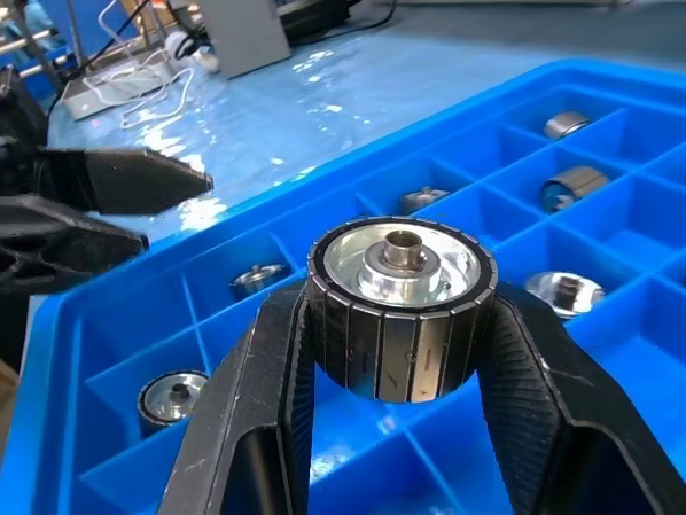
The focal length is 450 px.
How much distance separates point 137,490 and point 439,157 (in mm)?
235

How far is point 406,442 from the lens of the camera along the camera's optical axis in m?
0.14

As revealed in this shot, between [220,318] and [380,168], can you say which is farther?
[380,168]

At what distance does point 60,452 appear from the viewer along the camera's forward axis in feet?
0.55

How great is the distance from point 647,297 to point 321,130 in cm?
37.2

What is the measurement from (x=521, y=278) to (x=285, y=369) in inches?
6.62

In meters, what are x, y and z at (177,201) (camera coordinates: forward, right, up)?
(0.184, -0.068, 0.023)

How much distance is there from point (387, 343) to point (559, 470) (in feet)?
0.10

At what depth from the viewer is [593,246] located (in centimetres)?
18.8

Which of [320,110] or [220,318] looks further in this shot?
[320,110]

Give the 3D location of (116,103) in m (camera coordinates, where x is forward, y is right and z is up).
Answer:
(0.816, -0.414, 0.281)

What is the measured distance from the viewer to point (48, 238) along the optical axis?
4.45 inches

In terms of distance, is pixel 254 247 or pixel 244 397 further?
pixel 254 247

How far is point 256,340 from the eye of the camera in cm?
7.3

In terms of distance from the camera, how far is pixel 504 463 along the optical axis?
7.5cm

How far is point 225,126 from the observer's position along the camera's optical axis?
0.58 metres

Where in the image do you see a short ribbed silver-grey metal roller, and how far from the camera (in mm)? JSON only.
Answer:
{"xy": [395, 291], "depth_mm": 79}

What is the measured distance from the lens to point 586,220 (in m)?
0.21
